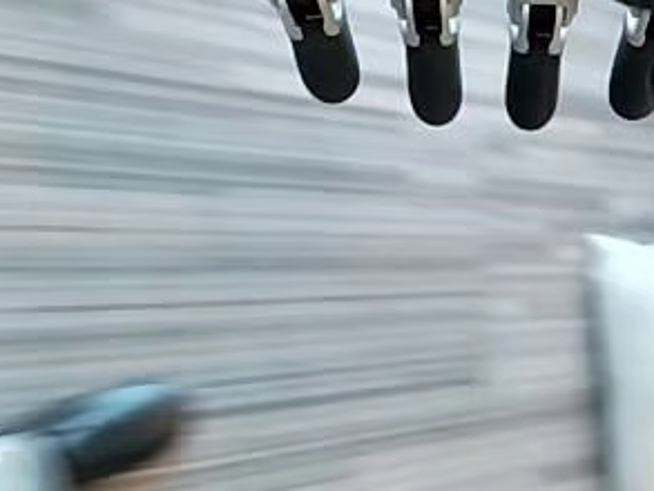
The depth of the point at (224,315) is 64 centimeters.
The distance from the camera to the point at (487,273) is 74 centimeters.
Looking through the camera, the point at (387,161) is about 71 centimeters away.
